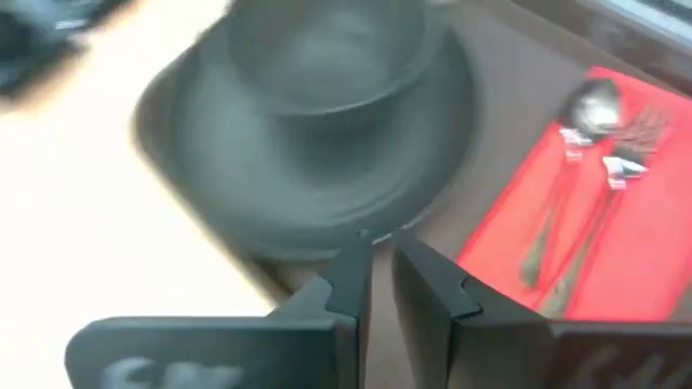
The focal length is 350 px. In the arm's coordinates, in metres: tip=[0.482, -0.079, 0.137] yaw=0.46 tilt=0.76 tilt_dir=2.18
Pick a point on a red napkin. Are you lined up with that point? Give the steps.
Red napkin: at (635, 273)
Where the gripper would land if lowered straight down: (389, 299)
Gap right in the picture ~ 0.149 m
Gap up in the picture ~ 0.012 m
Picture right, in the arm's axes = (cos(yaw), sin(yaw)) = (cos(0.46), sin(0.46)) = (0.896, 0.444)
Picture up, in the arm's axes = (-sin(yaw), cos(yaw)) = (-0.444, 0.896)
Move = gap right * picture right + gap up * picture up = 0.149 * (0.896, 0.444) + 0.012 * (-0.444, 0.896) = (0.128, 0.077) m
Target = tip + move = (0.482, -0.079) + (0.128, 0.077) = (0.610, -0.002) m
Distance to move = sqrt(0.128**2 + 0.077**2) = 0.149 m
Lined up (within 0.02 m)? 0.149 >= 0.02, so no
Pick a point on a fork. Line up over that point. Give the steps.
Fork: at (638, 138)
Where the gripper would land if lowered straight down: (389, 299)
Gap right in the picture ~ 0.182 m
Gap up in the picture ~ 0.108 m
Picture right, in the arm's axes = (cos(yaw), sin(yaw)) = (cos(0.46), sin(0.46)) = (0.896, 0.444)
Picture up, in the arm's axes = (-sin(yaw), cos(yaw)) = (-0.444, 0.896)
Move = gap right * picture right + gap up * picture up = 0.182 * (0.896, 0.444) + 0.108 * (-0.444, 0.896) = (0.115, 0.178) m
Target = tip + move = (0.482, -0.079) + (0.115, 0.178) = (0.597, 0.099) m
Distance to move = sqrt(0.115**2 + 0.178**2) = 0.212 m
Lined up before the move (within 0.02 m)? 0.212 >= 0.02, so no
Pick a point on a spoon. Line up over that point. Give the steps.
Spoon: at (589, 117)
Where the gripper would land if lowered straight down: (389, 299)
Gap right in the picture ~ 0.156 m
Gap up in the picture ~ 0.130 m
Picture right, in the arm's axes = (cos(yaw), sin(yaw)) = (cos(0.46), sin(0.46)) = (0.896, 0.444)
Picture up, in the arm's axes = (-sin(yaw), cos(yaw)) = (-0.444, 0.896)
Move = gap right * picture right + gap up * picture up = 0.156 * (0.896, 0.444) + 0.130 * (-0.444, 0.896) = (0.082, 0.186) m
Target = tip + move = (0.482, -0.079) + (0.082, 0.186) = (0.564, 0.107) m
Distance to move = sqrt(0.082**2 + 0.186**2) = 0.203 m
Lined up before the move (within 0.02 m)? 0.203 >= 0.02, so no
